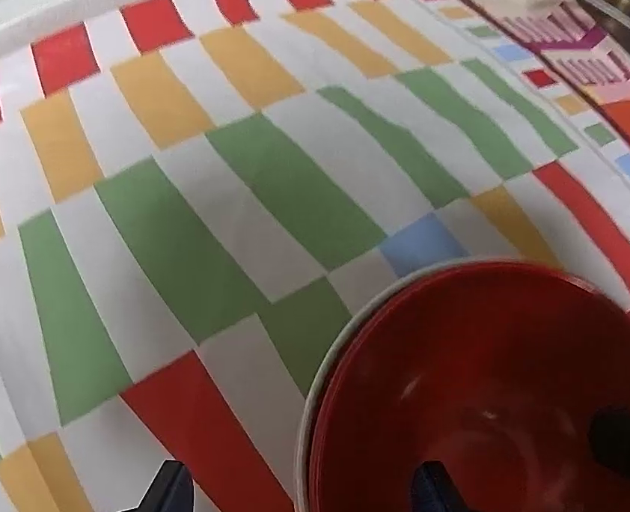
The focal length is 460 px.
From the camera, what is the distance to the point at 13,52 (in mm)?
271

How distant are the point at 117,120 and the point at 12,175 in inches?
2.86

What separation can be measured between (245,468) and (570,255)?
0.712 ft

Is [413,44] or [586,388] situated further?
[413,44]

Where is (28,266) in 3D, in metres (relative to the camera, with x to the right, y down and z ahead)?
(-0.142, -0.001, 0.199)

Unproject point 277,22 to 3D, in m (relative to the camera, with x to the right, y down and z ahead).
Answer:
(-0.028, -0.193, 0.340)

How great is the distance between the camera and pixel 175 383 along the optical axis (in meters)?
0.177

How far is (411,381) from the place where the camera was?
0.141m

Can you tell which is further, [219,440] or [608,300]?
[219,440]

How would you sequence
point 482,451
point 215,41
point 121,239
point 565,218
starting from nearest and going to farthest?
1. point 482,451
2. point 121,239
3. point 565,218
4. point 215,41

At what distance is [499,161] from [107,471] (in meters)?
0.280

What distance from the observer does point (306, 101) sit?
0.926ft

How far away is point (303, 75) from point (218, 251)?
0.152 metres

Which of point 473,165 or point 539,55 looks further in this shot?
point 539,55

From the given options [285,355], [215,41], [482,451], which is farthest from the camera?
[215,41]

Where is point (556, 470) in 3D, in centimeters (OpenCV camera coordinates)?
(8.9, 7.3, 13.6)

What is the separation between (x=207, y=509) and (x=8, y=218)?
0.186 metres

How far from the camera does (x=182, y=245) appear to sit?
0.215 meters

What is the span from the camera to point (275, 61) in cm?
30.5

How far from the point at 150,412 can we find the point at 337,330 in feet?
0.287

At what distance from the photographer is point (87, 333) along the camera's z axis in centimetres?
18.4

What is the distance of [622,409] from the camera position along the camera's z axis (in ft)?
0.410

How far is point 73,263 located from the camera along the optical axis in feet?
0.664
